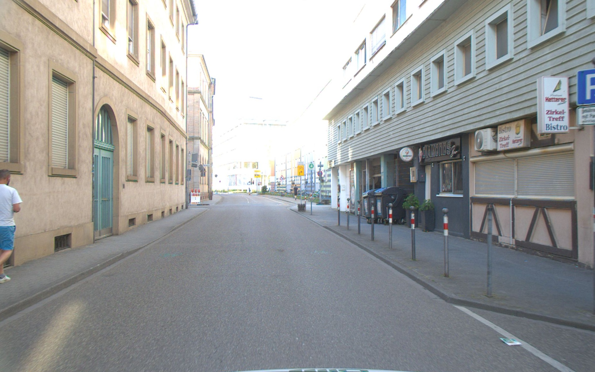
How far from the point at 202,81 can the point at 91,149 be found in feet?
128

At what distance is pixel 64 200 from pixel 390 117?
525 inches

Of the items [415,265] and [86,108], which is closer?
[415,265]

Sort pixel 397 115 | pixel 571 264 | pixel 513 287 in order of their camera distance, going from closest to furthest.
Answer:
pixel 513 287, pixel 571 264, pixel 397 115

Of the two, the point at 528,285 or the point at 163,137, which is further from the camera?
the point at 163,137

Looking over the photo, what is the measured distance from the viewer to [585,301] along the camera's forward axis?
22.6 ft

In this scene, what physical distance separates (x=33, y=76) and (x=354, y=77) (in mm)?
21543

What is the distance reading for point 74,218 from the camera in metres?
12.2

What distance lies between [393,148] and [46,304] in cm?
1574

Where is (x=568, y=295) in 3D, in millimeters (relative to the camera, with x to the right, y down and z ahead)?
(3834, 1551, 7213)

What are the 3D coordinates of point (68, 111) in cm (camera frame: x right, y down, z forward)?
(-572, -166, 1224)

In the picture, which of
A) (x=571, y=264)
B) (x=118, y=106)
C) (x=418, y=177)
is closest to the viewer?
(x=571, y=264)

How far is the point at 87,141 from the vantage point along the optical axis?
1311 cm

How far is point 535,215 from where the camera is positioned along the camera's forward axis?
11085mm

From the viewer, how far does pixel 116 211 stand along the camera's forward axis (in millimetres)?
16558

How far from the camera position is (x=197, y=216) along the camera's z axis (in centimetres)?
2735

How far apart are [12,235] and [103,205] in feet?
26.3

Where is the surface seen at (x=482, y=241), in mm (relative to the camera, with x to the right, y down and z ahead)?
(4869, 1502, 13551)

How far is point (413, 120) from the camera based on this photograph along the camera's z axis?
59.8 feet

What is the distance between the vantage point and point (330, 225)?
21.5 meters

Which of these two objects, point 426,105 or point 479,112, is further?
point 426,105

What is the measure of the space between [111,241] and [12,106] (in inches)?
243

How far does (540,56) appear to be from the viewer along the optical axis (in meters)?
10.3
